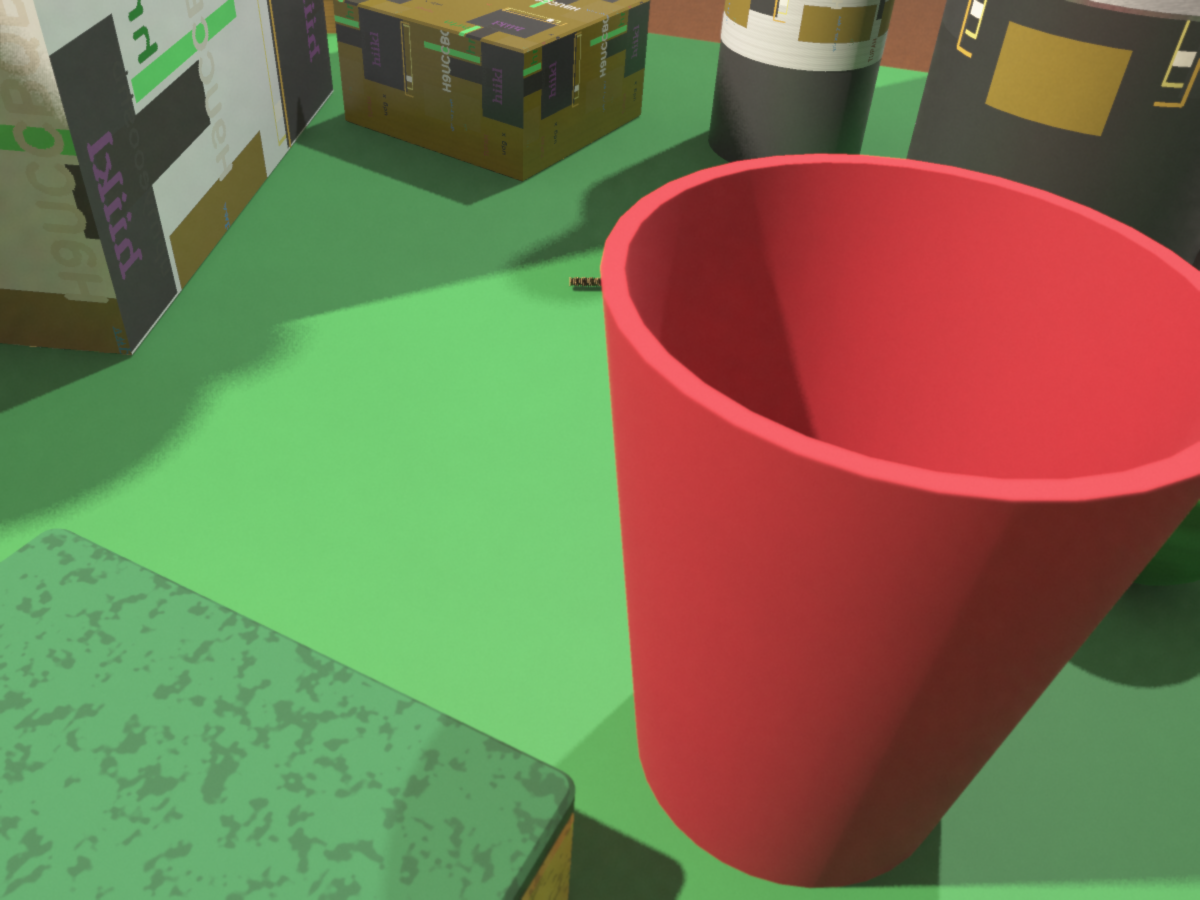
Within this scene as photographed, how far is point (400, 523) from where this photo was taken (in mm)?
230

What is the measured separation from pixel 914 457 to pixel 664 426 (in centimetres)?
8.0

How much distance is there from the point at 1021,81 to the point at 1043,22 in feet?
0.041

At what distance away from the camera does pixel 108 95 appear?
25.0cm

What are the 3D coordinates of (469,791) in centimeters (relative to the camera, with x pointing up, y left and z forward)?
(-4.7, 1.8, 14.3)

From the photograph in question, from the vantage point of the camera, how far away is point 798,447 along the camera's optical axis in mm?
103

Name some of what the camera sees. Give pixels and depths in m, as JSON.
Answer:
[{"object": "cup", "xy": [846, 570], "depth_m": 0.110}]

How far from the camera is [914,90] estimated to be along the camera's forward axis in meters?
0.466

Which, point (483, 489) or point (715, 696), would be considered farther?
point (483, 489)

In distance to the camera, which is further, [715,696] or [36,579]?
[36,579]

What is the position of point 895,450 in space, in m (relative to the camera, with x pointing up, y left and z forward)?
(0.000, -0.052, 0.182)

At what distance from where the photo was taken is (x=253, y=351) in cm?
27.9

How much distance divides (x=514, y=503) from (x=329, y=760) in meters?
0.099

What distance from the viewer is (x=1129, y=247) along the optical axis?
143 mm

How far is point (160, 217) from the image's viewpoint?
282mm

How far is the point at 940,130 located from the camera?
242 millimetres

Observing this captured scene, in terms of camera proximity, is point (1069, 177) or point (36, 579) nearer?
point (36, 579)

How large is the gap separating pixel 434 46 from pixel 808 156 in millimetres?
239
